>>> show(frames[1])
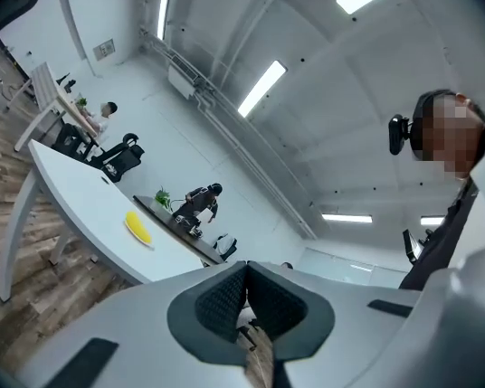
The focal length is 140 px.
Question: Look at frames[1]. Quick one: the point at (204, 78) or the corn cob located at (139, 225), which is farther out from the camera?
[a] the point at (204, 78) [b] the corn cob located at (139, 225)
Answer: a

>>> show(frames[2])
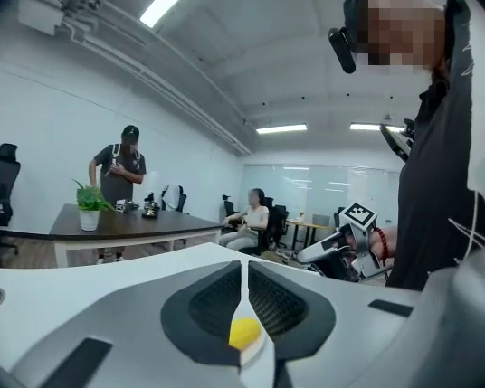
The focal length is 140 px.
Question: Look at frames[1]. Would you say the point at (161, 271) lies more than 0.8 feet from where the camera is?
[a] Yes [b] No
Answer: a

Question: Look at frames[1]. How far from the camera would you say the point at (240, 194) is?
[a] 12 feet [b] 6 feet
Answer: a

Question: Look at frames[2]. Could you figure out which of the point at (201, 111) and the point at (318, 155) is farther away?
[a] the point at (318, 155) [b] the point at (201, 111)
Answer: a

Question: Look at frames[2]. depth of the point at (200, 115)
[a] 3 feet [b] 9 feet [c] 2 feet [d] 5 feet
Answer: b

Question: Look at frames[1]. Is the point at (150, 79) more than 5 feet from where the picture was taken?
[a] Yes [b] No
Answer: a

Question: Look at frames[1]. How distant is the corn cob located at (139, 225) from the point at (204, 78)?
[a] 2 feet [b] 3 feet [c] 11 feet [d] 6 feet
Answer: c

